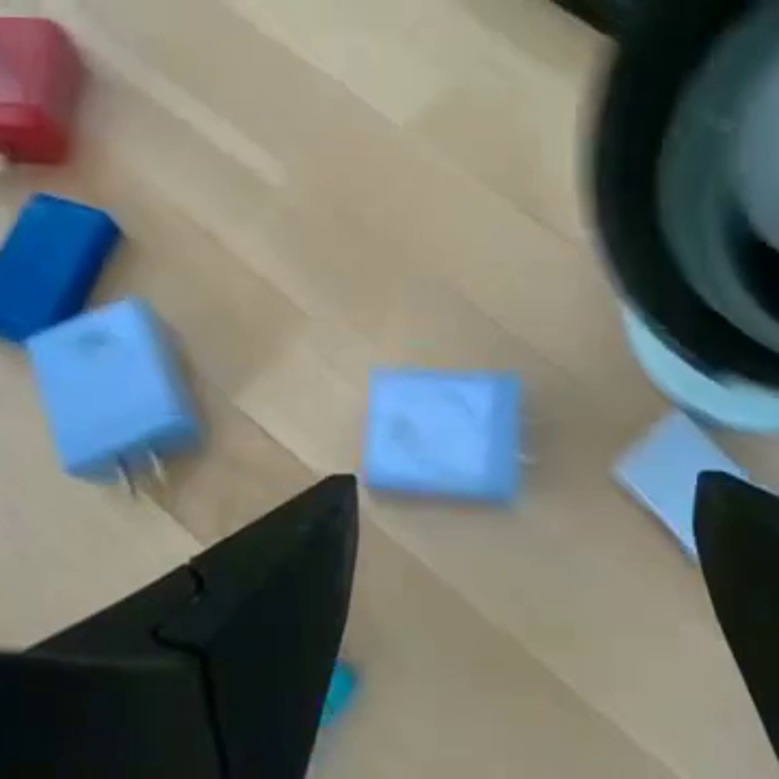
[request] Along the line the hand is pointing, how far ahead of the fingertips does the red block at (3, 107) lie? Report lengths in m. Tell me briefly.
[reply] The red block at (3, 107): 0.216 m.
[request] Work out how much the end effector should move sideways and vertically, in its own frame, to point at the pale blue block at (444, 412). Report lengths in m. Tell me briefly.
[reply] Move 0.019 m to the left and 0.043 m down.
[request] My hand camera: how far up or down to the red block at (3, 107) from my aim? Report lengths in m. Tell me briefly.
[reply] I'd say 0.062 m up.
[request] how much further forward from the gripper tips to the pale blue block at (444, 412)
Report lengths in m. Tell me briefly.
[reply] 0.139 m more.
